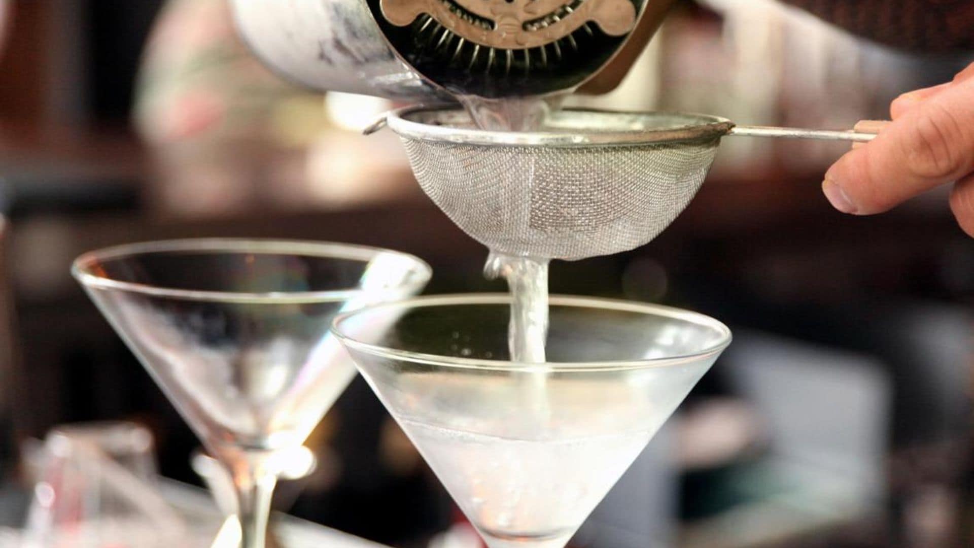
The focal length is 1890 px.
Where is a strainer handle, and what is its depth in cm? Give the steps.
Pixel: (851, 136)
Opposite edges: (729, 134), (878, 132)
Apparent span = sqrt((878 - 729)^2 + (134 - 132)^2) = 149 px
Real span ≈ 3.8 cm
Distance from the camera = focal length * real span / apparent span = 1890 * 3.8 / 149 = 48.2 cm
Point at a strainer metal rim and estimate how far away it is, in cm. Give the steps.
Pixel: (559, 136)
Opposite edges: (387, 124), (729, 133)
Apparent span = sqrt((729 - 387)^2 + (133 - 124)^2) = 342 px
Real span ≈ 9.0 cm
Distance from the camera = focal length * real span / apparent span = 1890 * 9.0 / 342 = 49.7 cm
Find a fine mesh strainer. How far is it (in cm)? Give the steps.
Pixel: (569, 174)
Opposite edges: (366, 131), (873, 135)
Apparent span = sqrt((873 - 366)^2 + (135 - 131)^2) = 507 px
Real span ≈ 13.8 cm
Distance from the camera = focal length * real span / apparent span = 1890 * 13.8 / 507 = 51.4 cm
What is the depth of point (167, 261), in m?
0.667
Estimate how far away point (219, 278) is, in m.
0.672
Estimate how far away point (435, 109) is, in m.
0.545
